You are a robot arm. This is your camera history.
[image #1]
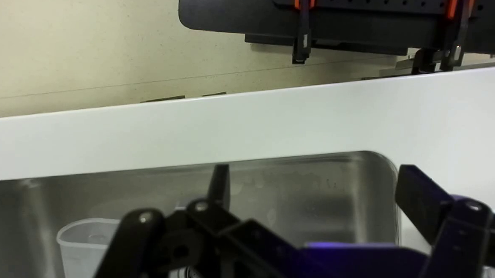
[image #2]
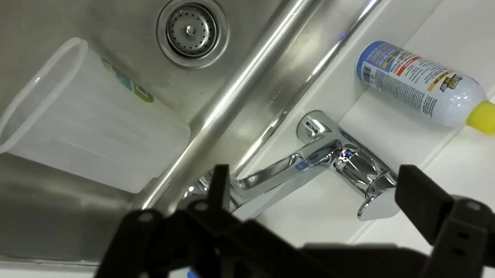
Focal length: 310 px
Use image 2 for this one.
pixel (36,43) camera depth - 407 mm
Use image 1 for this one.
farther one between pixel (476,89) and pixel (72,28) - pixel (72,28)
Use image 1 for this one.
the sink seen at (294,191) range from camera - 644 mm
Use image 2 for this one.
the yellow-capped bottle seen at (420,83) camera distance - 390 mm
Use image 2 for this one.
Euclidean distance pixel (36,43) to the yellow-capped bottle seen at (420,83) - 495 mm
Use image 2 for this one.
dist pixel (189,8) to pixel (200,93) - 136 mm
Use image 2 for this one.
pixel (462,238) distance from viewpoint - 89 mm
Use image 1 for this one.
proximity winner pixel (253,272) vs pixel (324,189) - pixel (253,272)
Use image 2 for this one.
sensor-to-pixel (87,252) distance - 514 mm
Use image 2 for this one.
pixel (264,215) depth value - 559 mm
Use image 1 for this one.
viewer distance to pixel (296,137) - 441 mm
